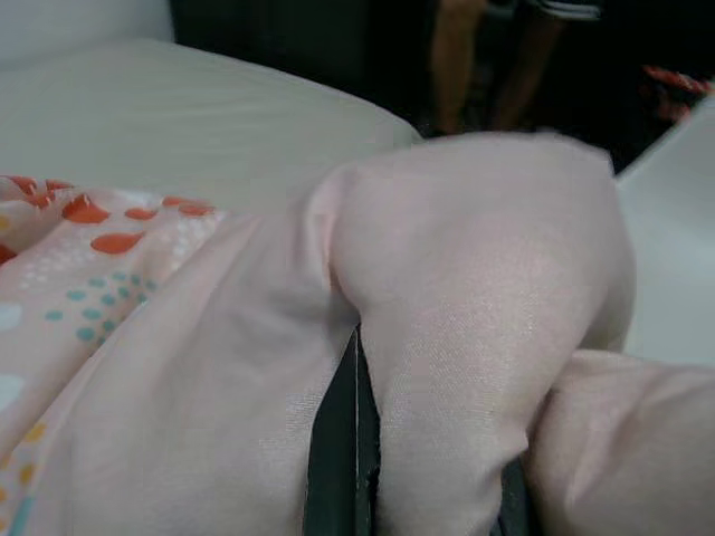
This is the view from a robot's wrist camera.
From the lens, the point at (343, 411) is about 7.5 cm away.
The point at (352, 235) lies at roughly 11.7 cm from the camera.
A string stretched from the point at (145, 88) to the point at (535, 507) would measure 95.9 cm.
